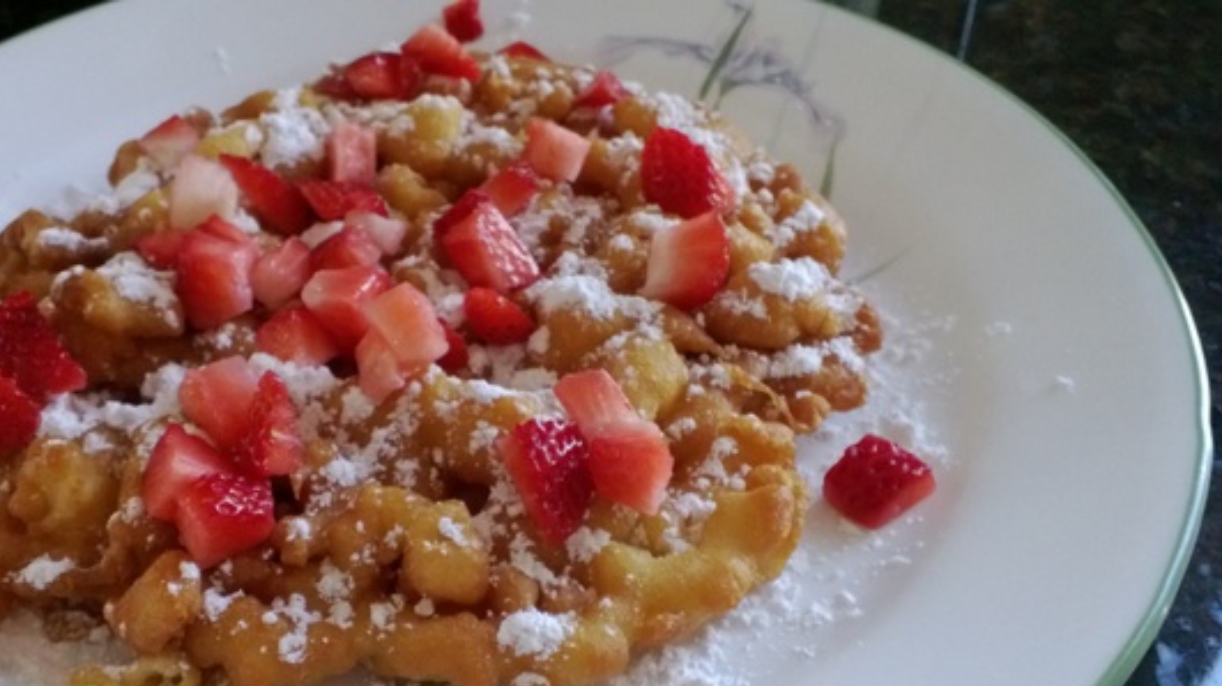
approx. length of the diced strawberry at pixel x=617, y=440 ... 0.025 m
